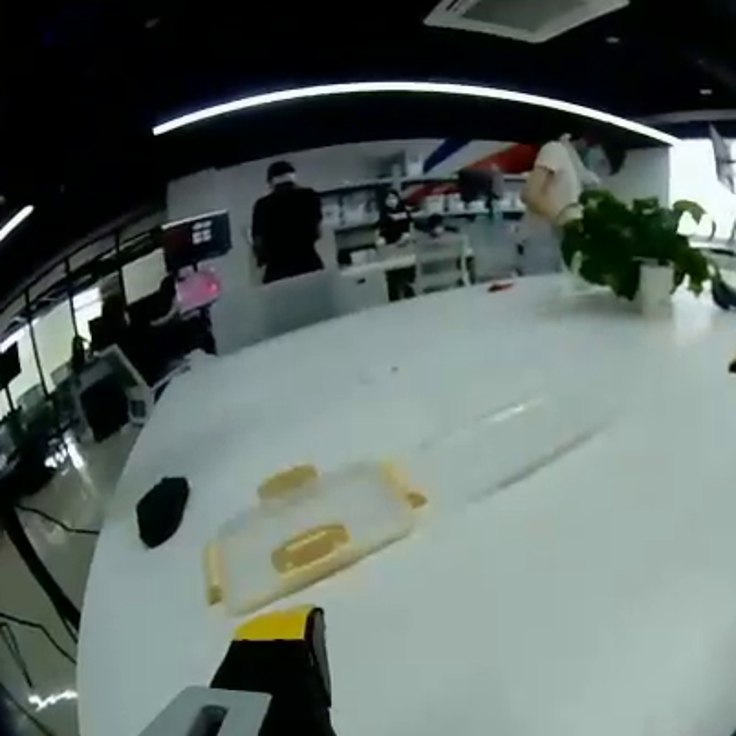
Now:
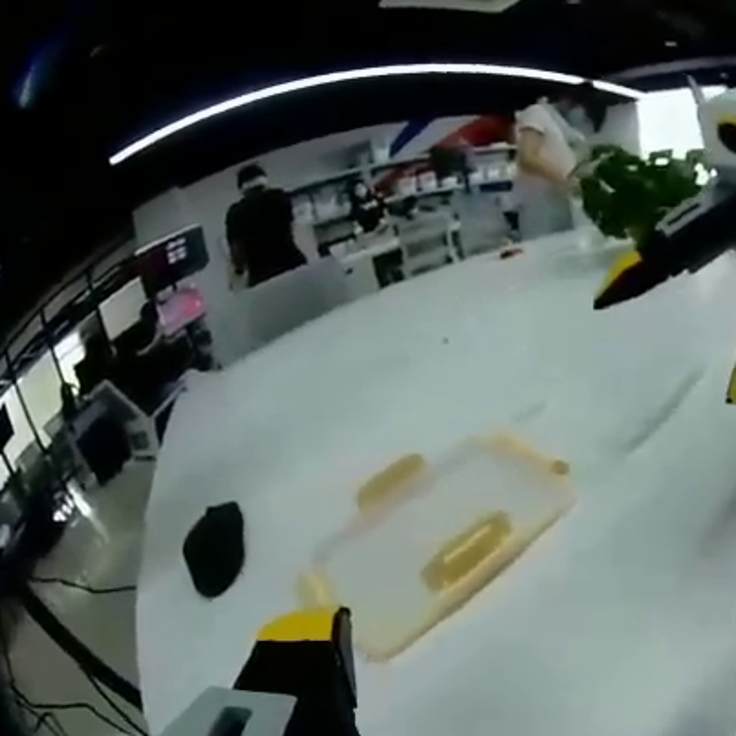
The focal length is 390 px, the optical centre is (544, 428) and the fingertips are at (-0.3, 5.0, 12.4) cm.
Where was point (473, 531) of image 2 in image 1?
[313, 533]
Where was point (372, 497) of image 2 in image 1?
[272, 492]
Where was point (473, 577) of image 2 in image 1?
[312, 568]
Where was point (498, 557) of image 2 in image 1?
[337, 558]
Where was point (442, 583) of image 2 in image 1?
[286, 566]
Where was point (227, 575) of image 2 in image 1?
[165, 533]
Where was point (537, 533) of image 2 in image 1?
[376, 548]
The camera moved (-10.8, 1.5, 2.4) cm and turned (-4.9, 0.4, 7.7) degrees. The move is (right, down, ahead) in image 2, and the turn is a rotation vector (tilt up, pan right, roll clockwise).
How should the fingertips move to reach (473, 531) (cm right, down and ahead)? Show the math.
In image 1: (313, 533)
Lens distortion: too large to triangulate
Depth by eye ≈ 20.0 cm
Right of the camera ≈ -3.8 cm
Down from the camera ≈ 5.5 cm
Offset = (right, down, depth) - fingertips = (-3.8, 5.5, 20.0) - (-0.3, 5.0, 12.4) = (-3.5, 0.5, 7.6) cm
If I closed now, would that point be between the fingertips? no
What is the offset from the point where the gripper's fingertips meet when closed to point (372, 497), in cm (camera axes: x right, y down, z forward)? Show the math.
In image 1: (272, 492)
Lens distortion: too large to triangulate
Depth by eye ≈ 25.0 cm
Right of the camera ≈ -11.9 cm
Down from the camera ≈ 4.8 cm
Offset = (right, down, depth) - fingertips = (-11.9, 4.8, 25.0) - (-0.3, 5.0, 12.4) = (-11.6, -0.2, 12.6) cm
If I closed now, would that point be between the fingertips? no
